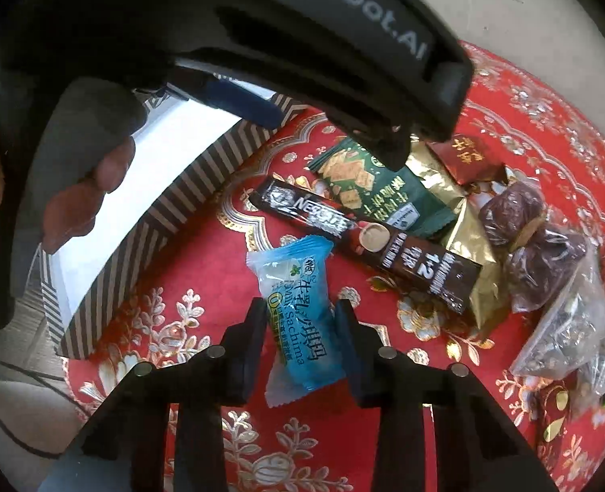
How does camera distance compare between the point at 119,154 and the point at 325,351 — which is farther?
the point at 325,351

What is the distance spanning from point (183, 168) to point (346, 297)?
0.134 metres

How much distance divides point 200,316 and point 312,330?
0.078m

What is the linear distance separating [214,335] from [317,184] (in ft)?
0.399

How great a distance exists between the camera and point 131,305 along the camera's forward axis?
15.5 centimetres

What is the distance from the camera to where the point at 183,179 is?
0.154 m

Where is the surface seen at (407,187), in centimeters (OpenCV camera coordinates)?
(5.9, -3.3, 12.7)

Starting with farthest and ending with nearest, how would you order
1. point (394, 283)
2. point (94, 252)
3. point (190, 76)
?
1. point (94, 252)
2. point (394, 283)
3. point (190, 76)

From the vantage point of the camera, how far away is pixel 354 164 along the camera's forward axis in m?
0.150

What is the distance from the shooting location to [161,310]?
148mm

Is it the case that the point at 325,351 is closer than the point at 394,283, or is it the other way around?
the point at 325,351

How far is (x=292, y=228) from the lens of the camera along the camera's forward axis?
0.158m

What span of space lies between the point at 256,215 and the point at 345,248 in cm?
7.1

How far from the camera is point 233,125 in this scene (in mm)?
162

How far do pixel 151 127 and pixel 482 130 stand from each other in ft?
1.328

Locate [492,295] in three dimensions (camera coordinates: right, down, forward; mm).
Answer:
(94, 24, 94)

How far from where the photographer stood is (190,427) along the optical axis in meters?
0.045

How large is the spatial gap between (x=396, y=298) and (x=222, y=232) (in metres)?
0.122

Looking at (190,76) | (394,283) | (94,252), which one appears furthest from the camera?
(94,252)

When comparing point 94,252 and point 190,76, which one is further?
point 94,252

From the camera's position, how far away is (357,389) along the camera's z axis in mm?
67

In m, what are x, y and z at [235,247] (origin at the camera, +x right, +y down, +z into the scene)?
(-0.044, 0.001, 0.159)

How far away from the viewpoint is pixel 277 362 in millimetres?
106
